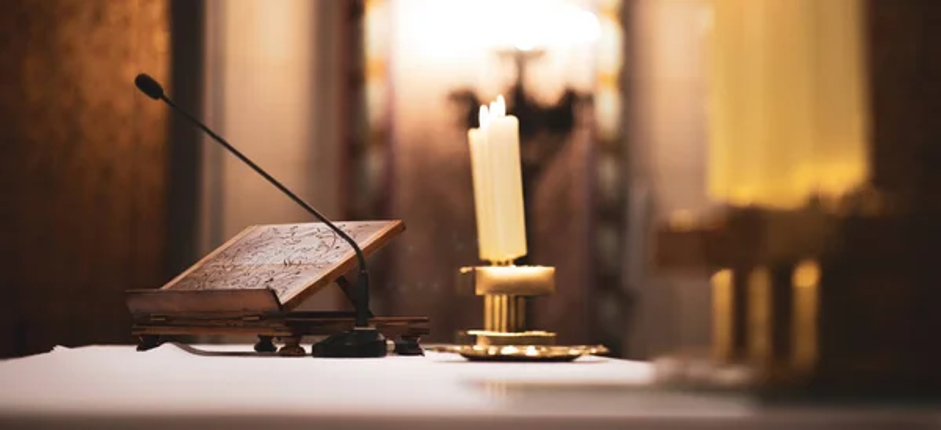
Prompt: The gooseneck microphone stem seen at (x=298, y=201) further away than point (x=606, y=229)? Reply YES or NO.
Response: NO

Prompt: I'd like the distance from the camera to the brass candlestick seen at (x=512, y=316). Measure in cm. Tell me briefly.
Response: The depth is 216 centimetres.

Prompt: Tell me the distance between the camera and the microphone seen at (x=331, y=344). Measure in cm. Tell me briefly.
Response: Looks like 214 centimetres.

Prompt: Which is at a greater distance from the camera, point (x=66, y=66) or the wooden book stand seen at (x=270, y=287)? Tell me briefly.
Response: Point (x=66, y=66) is further.

Prompt: how far apart the black microphone base seen at (x=352, y=344) and the brass candlestick seen at (x=512, y=316)
Measure in cm. Tell me briefly.
Response: The distance is about 19 centimetres.

Prompt: Given point (x=148, y=148) and the black microphone base seen at (x=352, y=344), return the one farther from the camera. Tell me briefly.
Response: Farther: point (x=148, y=148)

Prompt: Of the white candle seen at (x=497, y=184) and point (x=833, y=10), which is a longer way from the camera? Tell me briefly.
Response: The white candle seen at (x=497, y=184) lies farther out.

Prompt: distance between the white candle seen at (x=497, y=184) and the wooden book stand seen at (x=270, y=287)? Measure in cm. Tell me briefly.
Response: ~30 centimetres

